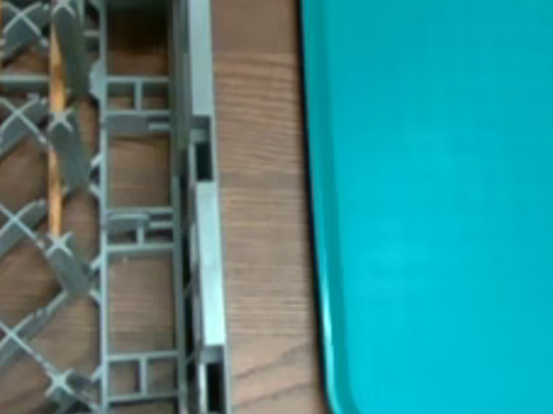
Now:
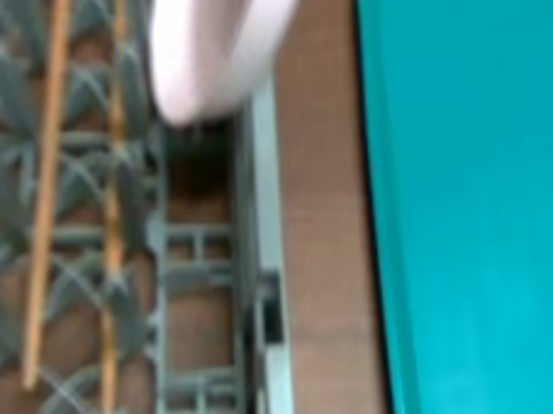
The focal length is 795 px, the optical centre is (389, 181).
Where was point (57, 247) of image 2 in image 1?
[3, 91]
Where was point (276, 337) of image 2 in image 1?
[206, 175]
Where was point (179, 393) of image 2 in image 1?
[120, 227]
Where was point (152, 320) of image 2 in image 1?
[95, 161]
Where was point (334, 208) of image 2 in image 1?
[268, 65]
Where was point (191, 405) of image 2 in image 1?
[131, 238]
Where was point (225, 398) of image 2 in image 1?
[163, 232]
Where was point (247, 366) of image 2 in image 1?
[182, 203]
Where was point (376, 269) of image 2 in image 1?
[305, 123]
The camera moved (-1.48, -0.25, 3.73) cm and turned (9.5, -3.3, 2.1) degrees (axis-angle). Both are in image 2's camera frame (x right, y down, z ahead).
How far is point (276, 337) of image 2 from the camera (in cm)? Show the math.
In image 1: (206, 175)
Lens distortion: small
With the camera's turn undone = (206, 175) rotated by (-9.5, 3.3, -2.1) degrees = (254, 313)
Disparity in y = 313 - 337 = -24 px
Pixels from centre = 313 - 181 = 132 px
Depth = (focal length × move down - pixels from centre × move ahead) / disparity = (795 × (-0.25) - 132 × 3.73) / (-24) = (-198.75 - 492.36) / (-24) = -691.11 / (-24) = 28.8 cm
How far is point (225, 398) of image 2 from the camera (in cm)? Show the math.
In image 1: (163, 232)
Lens distortion: small
With the camera's turn undone = (163, 232) rotated by (-9.5, 3.3, -2.1) degrees = (211, 373)
Disparity in y = 373 - 398 = -25 px
Pixels from centre = 373 - 181 = 192 px
Depth = (focal length × move down - pixels from centre × move ahead) / disparity = (795 × (-0.25) - 192 × 3.73) / (-25) = (-198.75 - 716.16) / (-25) = -914.91 / (-25) = 36.6 cm
